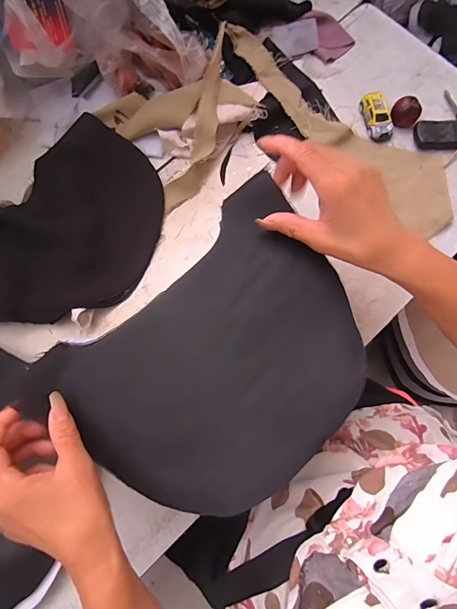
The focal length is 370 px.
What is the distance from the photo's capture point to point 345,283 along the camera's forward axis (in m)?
0.431

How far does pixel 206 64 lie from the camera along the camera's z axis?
0.449m

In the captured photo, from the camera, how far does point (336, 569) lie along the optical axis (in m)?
0.271

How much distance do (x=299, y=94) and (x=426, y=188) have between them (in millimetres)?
206

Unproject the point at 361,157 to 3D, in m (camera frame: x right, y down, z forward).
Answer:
(0.172, -0.190, 0.471)

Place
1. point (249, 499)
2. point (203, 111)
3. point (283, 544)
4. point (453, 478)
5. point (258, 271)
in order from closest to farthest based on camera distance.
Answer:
point (453, 478) < point (249, 499) < point (258, 271) < point (283, 544) < point (203, 111)

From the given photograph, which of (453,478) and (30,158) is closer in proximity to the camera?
(453,478)

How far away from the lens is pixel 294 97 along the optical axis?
0.481 m

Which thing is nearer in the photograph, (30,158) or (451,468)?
(451,468)

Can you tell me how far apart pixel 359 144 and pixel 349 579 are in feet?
1.523

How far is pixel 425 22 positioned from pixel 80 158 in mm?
975

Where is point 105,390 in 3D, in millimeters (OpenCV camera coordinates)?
(-100, 69, 301)

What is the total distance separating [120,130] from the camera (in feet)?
1.559

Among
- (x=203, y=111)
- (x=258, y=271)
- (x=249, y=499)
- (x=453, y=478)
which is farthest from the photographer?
(x=203, y=111)

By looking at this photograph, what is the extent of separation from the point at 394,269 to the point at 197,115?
1.032 feet

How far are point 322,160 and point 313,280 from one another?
0.098m

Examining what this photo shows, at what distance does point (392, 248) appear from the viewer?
0.948 ft

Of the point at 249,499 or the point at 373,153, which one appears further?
the point at 373,153

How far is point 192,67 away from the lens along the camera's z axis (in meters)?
0.425

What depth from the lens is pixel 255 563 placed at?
41.3 centimetres

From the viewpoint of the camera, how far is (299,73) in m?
0.500

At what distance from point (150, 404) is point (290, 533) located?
22.0 centimetres

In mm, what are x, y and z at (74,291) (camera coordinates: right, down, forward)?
(-183, -16, 439)
